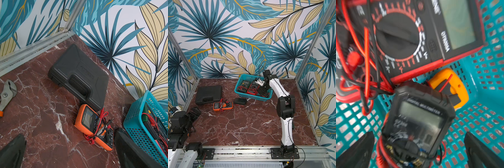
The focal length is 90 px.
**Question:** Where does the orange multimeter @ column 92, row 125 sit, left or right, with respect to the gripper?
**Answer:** right

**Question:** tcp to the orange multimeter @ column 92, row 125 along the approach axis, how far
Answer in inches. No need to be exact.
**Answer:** 6 in

